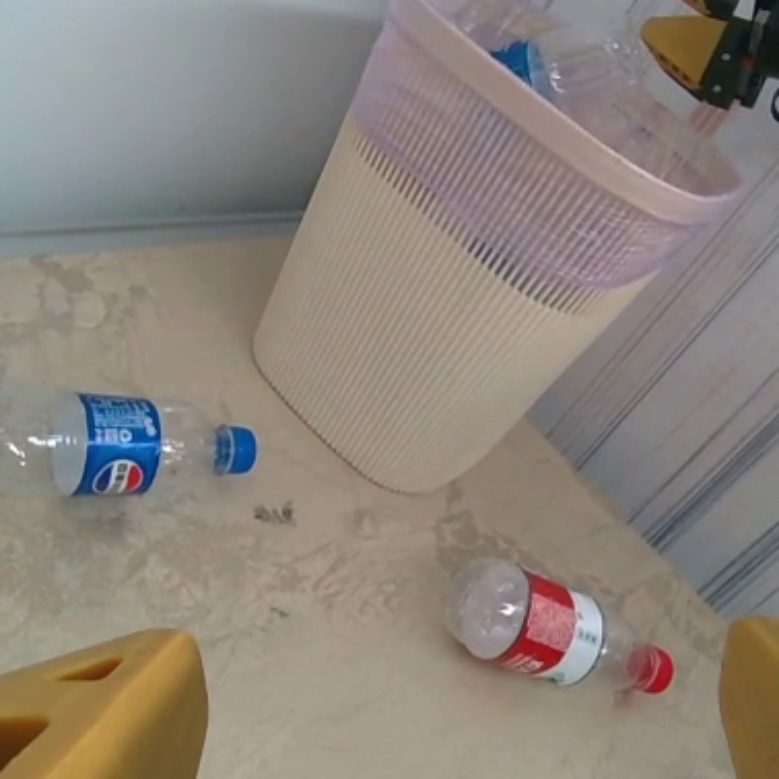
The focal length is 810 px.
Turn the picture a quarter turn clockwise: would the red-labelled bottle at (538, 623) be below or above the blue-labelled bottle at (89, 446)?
below
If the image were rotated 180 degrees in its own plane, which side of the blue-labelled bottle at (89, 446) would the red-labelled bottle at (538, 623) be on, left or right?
left
